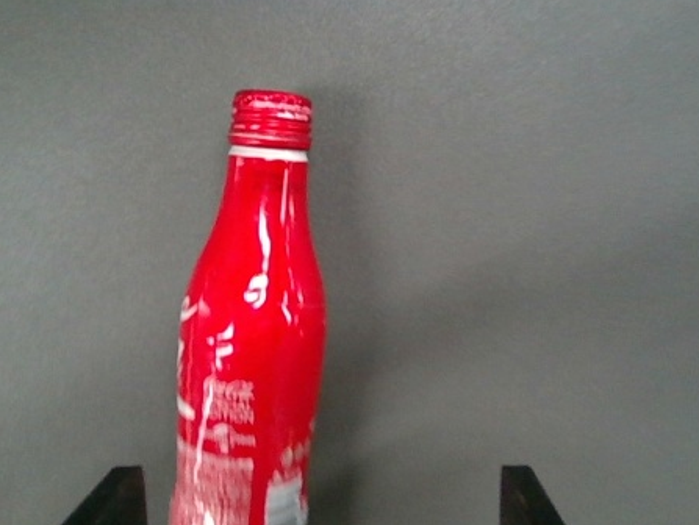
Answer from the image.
Please report the distance between the lens and pixel (393, 113). Roughly is fine.
Answer: 9 inches
Measure the straight-line distance from pixel (640, 44) to pixel (154, 366). Roughly is fine.
Answer: 9 inches
If I'm looking through this camera, how far away is the bottle? Roughly is fine.
Answer: 8 inches
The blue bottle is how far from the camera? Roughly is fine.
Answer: I don't see any blue bottle in this image.
